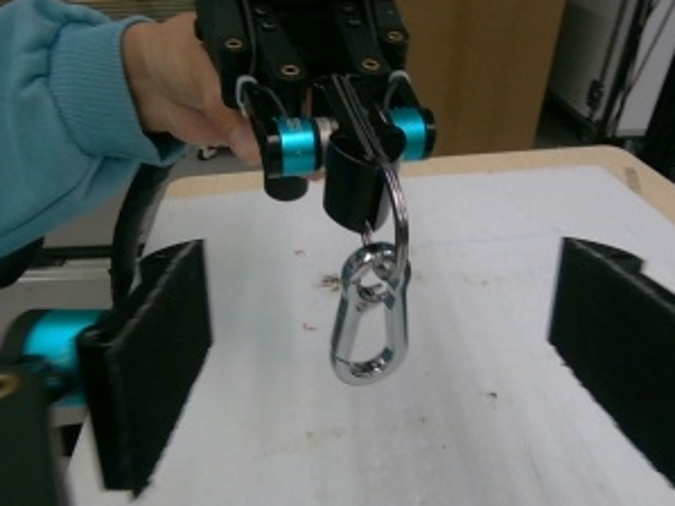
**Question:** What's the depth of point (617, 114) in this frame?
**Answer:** 1168 mm

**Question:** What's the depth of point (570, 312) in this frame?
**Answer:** 95 mm

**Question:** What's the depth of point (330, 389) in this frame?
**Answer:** 322 mm

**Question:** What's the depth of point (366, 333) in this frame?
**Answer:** 363 mm

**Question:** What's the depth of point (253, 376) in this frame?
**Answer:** 333 mm

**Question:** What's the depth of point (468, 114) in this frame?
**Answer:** 1896 mm

